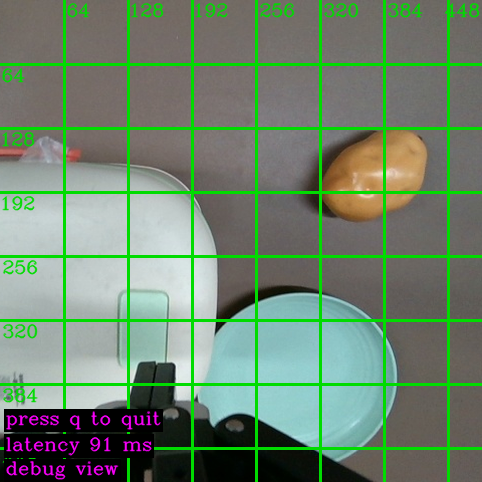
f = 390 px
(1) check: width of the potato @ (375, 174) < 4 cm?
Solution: no
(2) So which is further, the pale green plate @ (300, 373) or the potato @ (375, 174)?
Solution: the pale green plate
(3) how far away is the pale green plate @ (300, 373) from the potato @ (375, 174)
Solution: 21.5 cm
